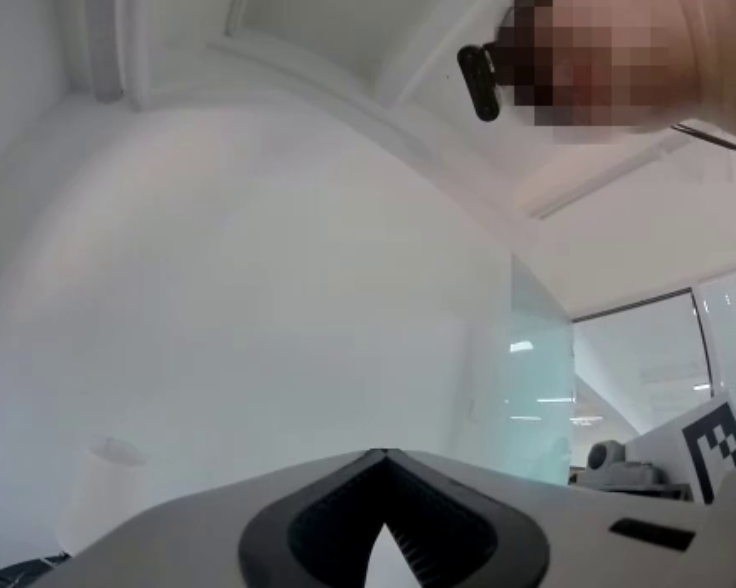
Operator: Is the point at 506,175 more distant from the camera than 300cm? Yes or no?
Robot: no
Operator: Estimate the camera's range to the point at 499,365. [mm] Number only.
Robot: 1096
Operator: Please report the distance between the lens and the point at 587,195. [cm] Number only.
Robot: 178.3
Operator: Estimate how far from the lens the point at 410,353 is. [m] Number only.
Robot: 0.922
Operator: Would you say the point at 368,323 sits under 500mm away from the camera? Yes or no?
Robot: no
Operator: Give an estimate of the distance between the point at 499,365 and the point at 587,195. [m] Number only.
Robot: 1.951
